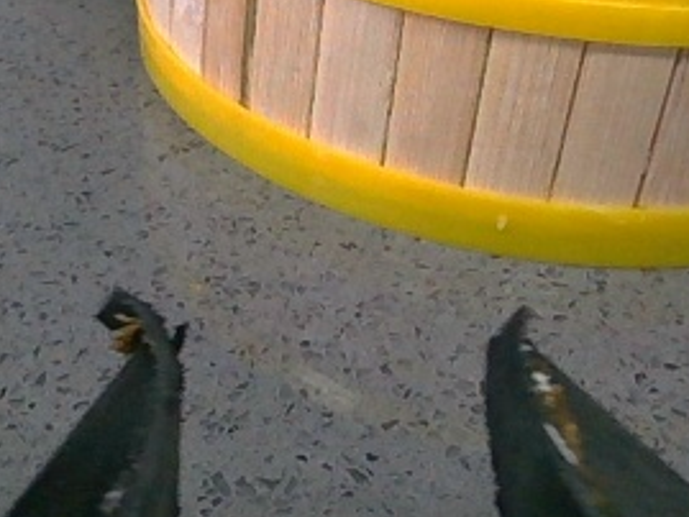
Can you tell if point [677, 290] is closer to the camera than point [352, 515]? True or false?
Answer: False.
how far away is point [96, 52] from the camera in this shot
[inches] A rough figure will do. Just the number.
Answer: 11
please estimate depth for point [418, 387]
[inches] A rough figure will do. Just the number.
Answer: 8
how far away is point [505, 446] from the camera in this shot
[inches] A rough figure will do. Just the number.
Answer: 4
